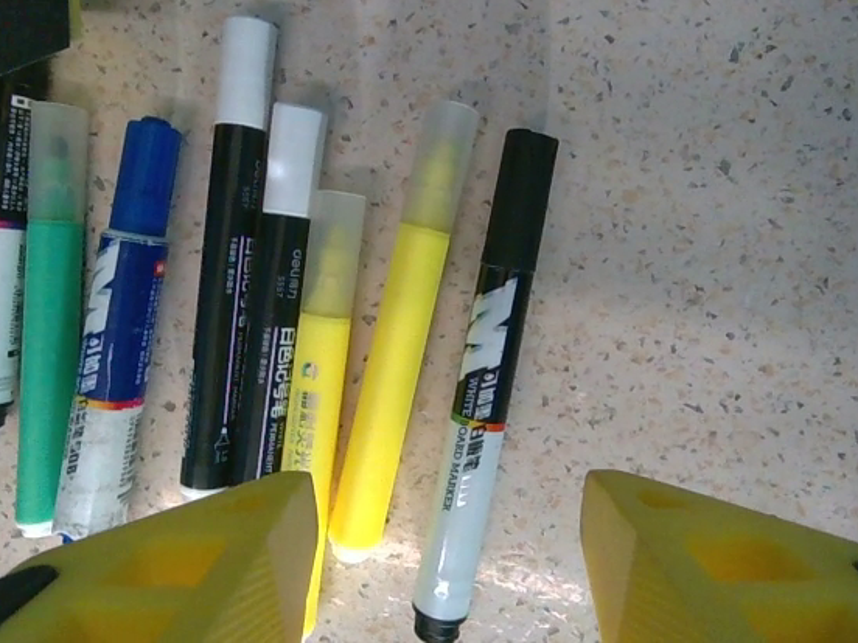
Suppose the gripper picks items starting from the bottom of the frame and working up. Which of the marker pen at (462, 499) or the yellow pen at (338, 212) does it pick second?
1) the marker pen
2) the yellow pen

2

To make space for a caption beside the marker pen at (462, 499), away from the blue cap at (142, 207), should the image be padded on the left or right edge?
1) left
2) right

2

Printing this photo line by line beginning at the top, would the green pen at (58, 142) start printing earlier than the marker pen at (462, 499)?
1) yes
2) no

1

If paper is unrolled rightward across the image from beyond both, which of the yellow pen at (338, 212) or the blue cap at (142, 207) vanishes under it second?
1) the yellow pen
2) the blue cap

1

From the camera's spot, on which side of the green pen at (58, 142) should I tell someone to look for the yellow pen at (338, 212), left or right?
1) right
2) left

1

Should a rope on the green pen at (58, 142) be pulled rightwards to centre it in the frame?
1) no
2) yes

2

